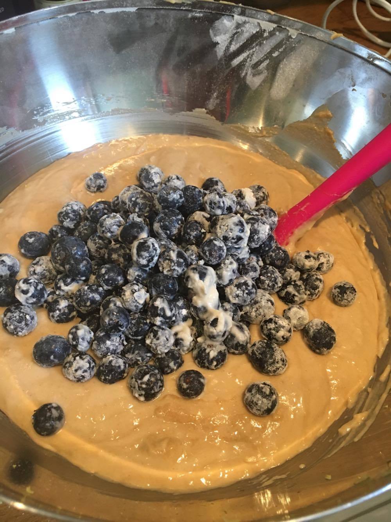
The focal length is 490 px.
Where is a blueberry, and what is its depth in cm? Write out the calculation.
Location: (267, 357)
Endpoints: (250, 346), (286, 369)
Apparent size = √((286 − 250)² + (369 − 346)²) = 43 px
Actual size ≈ 1.7 cm
Depth = focal length × actual size / apparent size = 490 × 1.7 / 43 = 19.4 cm
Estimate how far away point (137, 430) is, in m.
0.19
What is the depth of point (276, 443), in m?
0.19
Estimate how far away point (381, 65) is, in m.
0.24
